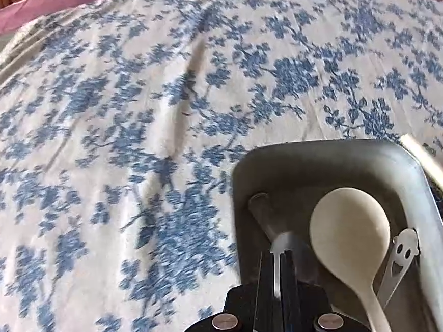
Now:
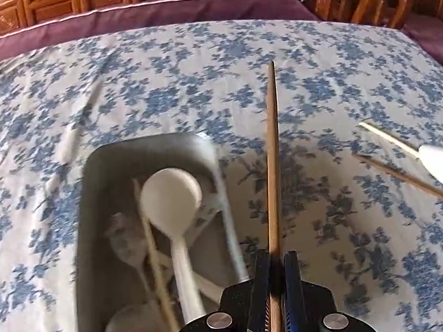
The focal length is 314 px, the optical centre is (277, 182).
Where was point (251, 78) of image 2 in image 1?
[396, 60]
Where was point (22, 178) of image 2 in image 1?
[98, 174]
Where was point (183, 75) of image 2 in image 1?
[313, 45]
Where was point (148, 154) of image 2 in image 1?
[314, 163]
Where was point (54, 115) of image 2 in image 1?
[139, 82]
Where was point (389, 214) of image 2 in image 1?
out of view
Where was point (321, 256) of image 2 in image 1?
out of view
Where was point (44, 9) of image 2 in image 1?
out of view
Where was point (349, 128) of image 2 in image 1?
out of view
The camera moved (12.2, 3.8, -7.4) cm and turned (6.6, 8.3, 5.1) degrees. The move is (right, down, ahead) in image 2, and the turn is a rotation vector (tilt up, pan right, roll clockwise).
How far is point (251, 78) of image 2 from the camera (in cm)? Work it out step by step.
Same point in image 1: (396, 60)
Lens distortion: too large to triangulate
Estimated depth ~ 45.7 cm
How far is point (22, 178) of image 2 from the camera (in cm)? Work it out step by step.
Same point in image 1: (98, 174)
Lens distortion: too large to triangulate
Estimated depth ~ 28.5 cm
